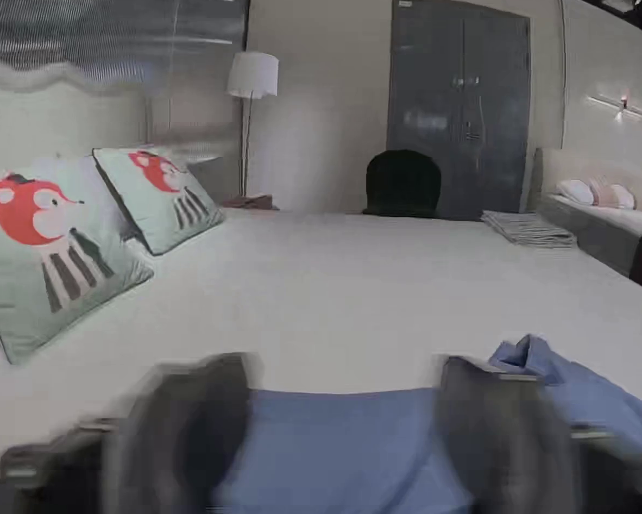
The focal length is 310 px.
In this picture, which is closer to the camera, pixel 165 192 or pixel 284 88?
pixel 165 192

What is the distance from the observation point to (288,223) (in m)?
1.19

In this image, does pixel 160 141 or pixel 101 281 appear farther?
pixel 160 141

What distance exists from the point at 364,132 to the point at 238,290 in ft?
7.70

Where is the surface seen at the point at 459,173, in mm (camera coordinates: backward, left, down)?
(-2655, -1310, -779)

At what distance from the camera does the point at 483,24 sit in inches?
81.51

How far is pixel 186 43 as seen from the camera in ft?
5.11

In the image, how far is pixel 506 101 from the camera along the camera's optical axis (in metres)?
2.33

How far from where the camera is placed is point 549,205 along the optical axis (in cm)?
230.2

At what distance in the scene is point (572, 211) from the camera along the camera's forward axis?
1.96 metres

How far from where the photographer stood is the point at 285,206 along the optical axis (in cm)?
288.6

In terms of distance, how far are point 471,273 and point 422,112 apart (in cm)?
225.8

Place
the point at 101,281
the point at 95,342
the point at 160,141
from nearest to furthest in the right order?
the point at 95,342 → the point at 101,281 → the point at 160,141

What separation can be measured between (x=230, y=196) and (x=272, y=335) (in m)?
2.28

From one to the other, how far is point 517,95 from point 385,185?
1873 mm

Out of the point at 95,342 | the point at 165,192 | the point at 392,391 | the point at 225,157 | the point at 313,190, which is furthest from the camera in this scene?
the point at 313,190

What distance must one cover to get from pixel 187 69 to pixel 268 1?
4.538 feet

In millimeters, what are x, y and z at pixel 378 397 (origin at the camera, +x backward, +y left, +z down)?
(-380, -72, 188)

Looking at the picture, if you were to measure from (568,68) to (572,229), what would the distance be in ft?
5.78

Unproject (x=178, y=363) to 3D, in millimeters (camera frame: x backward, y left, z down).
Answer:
(-436, 222, 168)

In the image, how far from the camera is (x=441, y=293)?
656mm

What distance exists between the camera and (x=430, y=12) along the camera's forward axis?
2109 millimetres

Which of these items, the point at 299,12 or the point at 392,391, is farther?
the point at 299,12
